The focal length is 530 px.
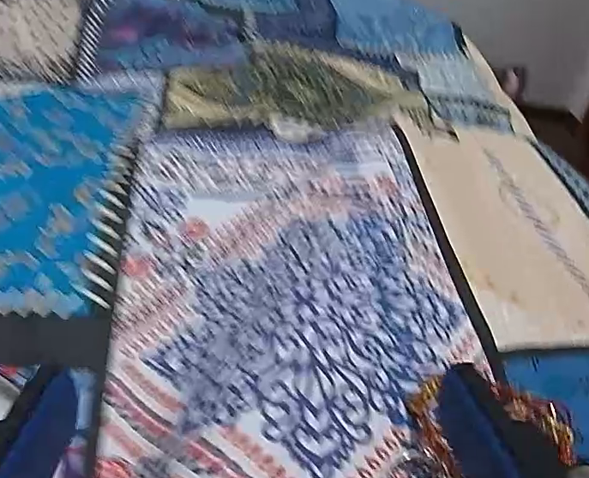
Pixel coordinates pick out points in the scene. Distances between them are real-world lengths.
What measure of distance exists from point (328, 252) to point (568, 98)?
7.540ft

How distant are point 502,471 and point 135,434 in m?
0.148

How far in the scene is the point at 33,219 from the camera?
0.824 feet

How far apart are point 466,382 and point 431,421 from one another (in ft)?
0.276

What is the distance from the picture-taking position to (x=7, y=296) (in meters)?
0.218

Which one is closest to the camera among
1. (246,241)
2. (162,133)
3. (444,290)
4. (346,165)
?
(444,290)

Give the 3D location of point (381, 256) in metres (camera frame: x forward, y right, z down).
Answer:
(0.229, 0.038, 0.008)

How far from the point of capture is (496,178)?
1.193 feet

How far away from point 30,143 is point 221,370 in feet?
0.694

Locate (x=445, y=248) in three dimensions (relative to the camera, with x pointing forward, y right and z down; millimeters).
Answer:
(253, 74, 5)

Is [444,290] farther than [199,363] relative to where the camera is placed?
Yes

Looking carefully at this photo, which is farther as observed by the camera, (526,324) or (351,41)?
(351,41)

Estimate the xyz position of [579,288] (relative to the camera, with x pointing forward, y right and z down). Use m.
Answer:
(0.270, 0.164, 0.028)

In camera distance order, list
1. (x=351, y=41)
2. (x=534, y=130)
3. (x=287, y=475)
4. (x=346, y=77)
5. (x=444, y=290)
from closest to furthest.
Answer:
(x=287, y=475), (x=444, y=290), (x=346, y=77), (x=351, y=41), (x=534, y=130)

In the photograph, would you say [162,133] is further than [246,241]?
Yes

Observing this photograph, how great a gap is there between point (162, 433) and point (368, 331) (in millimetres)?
87

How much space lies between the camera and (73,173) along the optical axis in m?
0.279

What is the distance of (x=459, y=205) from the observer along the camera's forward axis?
0.293 meters

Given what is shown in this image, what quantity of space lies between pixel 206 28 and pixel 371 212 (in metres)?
0.464

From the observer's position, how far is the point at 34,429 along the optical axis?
0.080 metres

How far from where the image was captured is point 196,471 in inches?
5.79

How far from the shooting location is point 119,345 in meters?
0.216

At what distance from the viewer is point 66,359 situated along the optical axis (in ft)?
0.668
